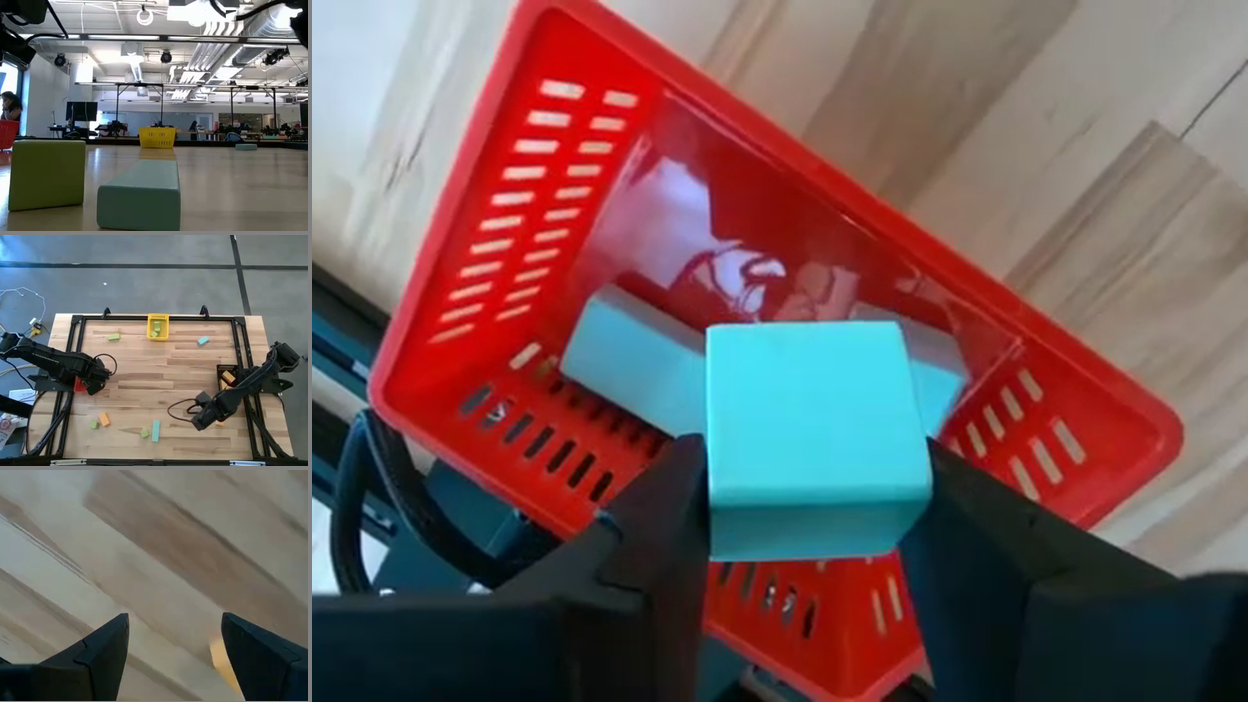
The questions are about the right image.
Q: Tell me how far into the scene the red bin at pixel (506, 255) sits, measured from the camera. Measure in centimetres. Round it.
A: Approximately 16 cm.
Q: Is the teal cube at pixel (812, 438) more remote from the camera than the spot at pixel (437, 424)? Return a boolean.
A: False
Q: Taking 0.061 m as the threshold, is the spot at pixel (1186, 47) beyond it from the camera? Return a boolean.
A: True
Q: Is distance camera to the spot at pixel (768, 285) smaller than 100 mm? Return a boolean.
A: False
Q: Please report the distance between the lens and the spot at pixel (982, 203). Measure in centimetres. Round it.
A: Approximately 17 cm.
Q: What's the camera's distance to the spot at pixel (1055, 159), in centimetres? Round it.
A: Approximately 16 cm.
